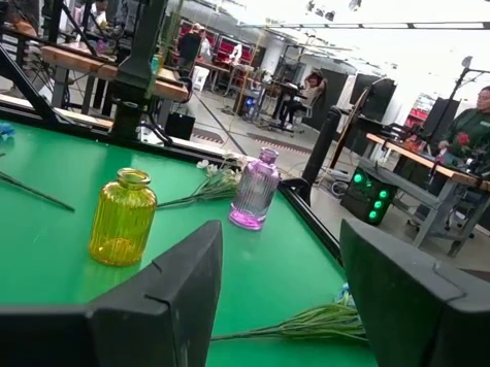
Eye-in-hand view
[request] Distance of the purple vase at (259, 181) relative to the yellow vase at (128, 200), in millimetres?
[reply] I'd say 232 mm.
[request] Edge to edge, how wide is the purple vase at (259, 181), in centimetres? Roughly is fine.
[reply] Around 6 cm across.
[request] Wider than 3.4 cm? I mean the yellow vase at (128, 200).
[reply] Yes
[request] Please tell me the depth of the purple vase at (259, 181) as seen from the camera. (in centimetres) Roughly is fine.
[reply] Somewhere near 53 cm.
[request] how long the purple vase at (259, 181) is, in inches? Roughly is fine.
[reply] 5 in, roughly.
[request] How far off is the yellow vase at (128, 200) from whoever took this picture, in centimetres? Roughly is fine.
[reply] Around 34 cm.
